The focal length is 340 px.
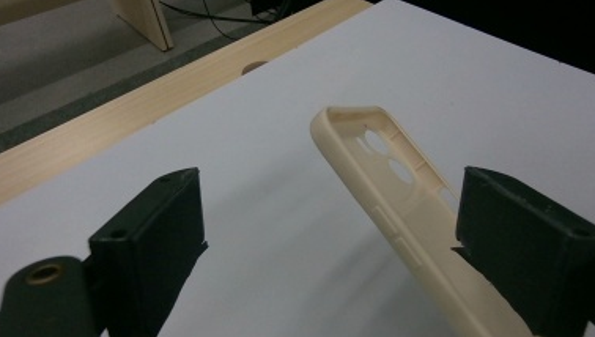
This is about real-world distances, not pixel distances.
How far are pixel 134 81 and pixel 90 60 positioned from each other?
0.316m

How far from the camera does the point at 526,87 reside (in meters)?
0.367

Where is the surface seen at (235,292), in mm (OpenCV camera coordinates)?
(-44, 87, 241)

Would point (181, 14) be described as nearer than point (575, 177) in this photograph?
No

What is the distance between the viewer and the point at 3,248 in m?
0.267

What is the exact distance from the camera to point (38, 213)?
28.8 centimetres

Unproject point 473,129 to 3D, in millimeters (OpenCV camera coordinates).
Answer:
(173, -38, 332)

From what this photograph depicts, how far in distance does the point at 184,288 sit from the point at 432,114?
0.918 feet

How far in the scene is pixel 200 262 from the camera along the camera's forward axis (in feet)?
0.841

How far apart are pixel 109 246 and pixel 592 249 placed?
9.0cm

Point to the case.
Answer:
(380, 178)

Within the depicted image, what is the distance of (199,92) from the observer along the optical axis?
0.417 metres

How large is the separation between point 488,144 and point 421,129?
0.207 feet

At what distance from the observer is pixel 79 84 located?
4.940 feet

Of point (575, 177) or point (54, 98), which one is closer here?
point (575, 177)

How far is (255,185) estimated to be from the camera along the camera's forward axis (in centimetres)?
30.0

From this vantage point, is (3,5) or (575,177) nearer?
(575,177)

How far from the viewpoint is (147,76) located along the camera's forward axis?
1524 mm
